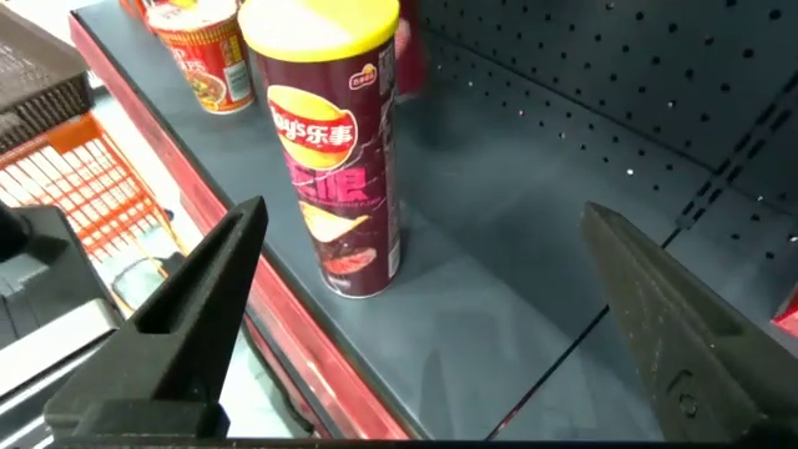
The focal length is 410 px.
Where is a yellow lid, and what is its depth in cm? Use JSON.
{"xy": [297, 30], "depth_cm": 16.8}
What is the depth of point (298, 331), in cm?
32.5
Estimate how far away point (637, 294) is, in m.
0.09
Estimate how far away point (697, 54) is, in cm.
28.9
